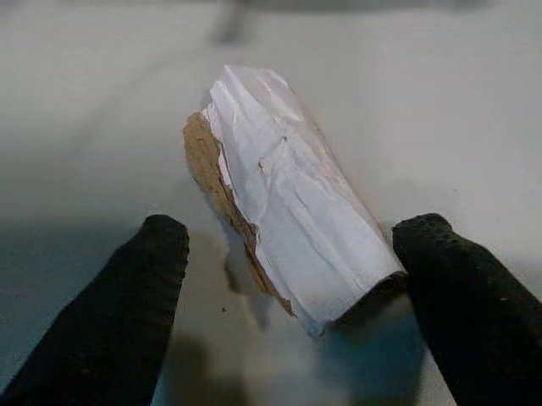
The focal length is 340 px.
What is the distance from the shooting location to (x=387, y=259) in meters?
0.077

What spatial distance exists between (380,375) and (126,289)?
65mm

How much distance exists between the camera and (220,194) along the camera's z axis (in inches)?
4.34

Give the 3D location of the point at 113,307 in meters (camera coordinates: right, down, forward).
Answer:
(-0.029, 0.020, 0.063)

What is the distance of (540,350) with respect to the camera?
56 millimetres

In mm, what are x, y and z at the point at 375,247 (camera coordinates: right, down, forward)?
(24, 11, 77)

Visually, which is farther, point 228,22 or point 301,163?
point 228,22

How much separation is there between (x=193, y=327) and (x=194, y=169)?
0.050m

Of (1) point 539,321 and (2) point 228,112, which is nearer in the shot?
(1) point 539,321

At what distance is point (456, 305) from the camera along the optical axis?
0.070 meters

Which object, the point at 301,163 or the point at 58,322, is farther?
the point at 301,163

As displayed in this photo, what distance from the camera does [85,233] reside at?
10.6 centimetres

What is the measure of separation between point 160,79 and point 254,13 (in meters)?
0.057

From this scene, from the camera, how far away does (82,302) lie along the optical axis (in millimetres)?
65

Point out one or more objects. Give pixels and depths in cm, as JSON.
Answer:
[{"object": "crumpled paper roll", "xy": [283, 204], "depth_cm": 8.7}]

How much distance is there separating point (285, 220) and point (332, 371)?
40 mm

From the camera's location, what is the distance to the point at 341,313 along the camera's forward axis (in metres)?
0.073

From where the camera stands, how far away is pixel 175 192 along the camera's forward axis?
0.111 metres
